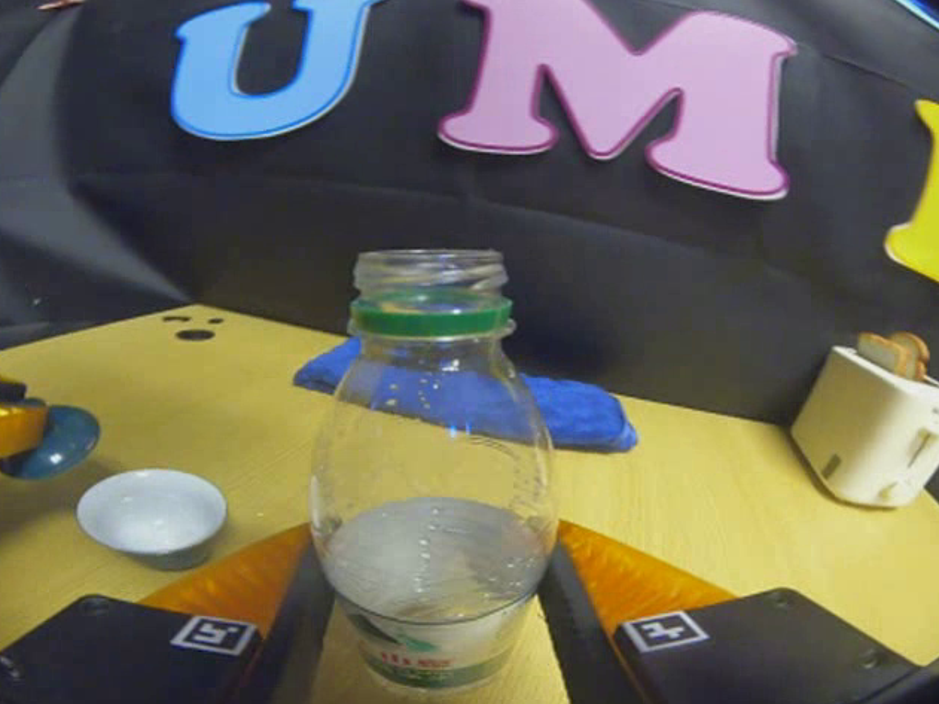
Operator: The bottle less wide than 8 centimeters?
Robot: yes
